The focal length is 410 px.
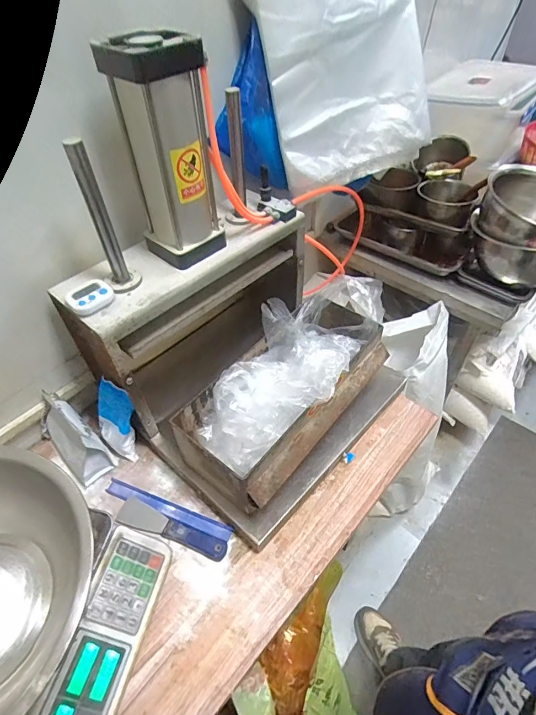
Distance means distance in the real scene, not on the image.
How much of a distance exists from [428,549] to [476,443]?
53.3 centimetres

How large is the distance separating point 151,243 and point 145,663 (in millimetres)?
694

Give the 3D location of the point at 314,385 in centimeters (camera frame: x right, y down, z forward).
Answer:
(7.7, 4.7, 67.7)

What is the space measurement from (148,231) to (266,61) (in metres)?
0.401

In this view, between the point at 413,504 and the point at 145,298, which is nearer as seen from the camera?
the point at 145,298

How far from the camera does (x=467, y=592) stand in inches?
53.46

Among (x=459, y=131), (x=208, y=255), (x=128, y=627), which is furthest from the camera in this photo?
(x=459, y=131)

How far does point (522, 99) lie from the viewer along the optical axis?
1259 millimetres

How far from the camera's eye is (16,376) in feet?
2.596

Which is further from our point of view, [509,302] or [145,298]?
[509,302]

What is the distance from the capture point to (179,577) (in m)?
0.700

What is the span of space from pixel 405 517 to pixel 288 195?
1.211 meters

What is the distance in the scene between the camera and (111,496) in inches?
31.76

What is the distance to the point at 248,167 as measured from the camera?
2.942ft

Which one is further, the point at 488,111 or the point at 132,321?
the point at 488,111

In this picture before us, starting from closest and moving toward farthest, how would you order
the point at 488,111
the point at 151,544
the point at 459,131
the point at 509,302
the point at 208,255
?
the point at 151,544 → the point at 208,255 → the point at 509,302 → the point at 488,111 → the point at 459,131

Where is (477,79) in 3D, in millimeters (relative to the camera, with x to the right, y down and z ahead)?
(729, -964, 1427)

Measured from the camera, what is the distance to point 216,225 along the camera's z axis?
2.485ft

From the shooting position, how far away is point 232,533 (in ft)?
2.458

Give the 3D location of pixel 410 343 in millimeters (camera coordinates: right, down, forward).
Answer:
(414, -39, 1194)

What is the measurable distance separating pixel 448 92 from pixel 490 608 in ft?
5.486

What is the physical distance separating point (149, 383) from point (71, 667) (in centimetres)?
49.7

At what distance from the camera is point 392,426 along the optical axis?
89.5cm
